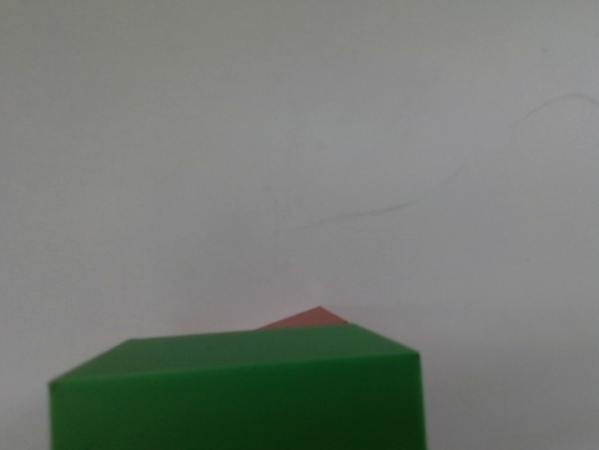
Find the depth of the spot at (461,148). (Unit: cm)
17.2 centimetres
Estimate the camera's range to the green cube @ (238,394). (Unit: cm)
9.3 centimetres
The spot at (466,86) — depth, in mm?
173 millimetres
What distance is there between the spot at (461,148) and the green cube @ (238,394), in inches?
4.4 inches
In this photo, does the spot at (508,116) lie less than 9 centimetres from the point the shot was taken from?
no
